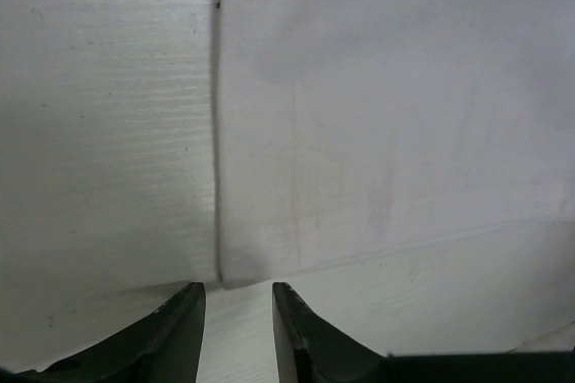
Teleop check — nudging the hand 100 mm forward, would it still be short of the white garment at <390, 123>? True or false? false
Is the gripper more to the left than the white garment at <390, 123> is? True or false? true
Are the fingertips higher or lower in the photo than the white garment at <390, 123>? lower
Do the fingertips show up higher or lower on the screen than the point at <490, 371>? higher
